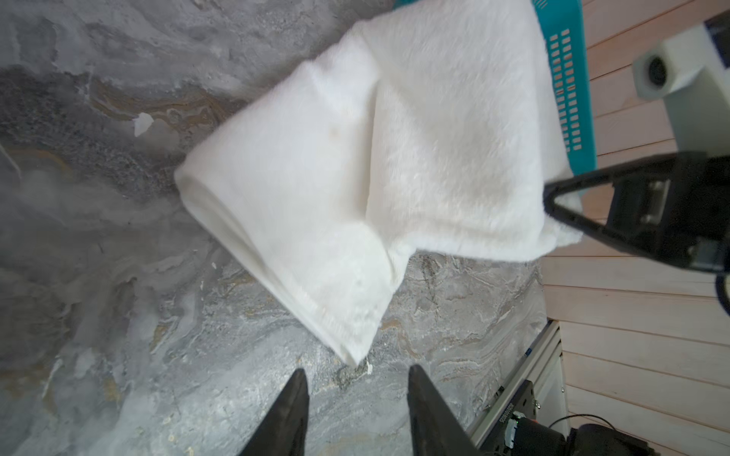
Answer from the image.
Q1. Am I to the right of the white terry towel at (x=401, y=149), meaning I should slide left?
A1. No.

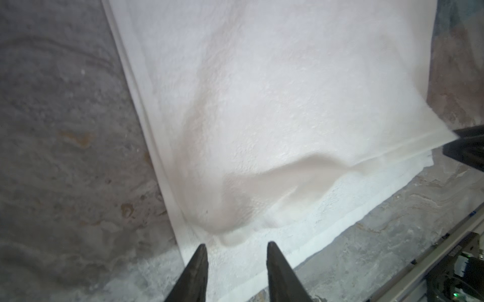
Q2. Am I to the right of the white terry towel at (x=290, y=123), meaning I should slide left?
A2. No.

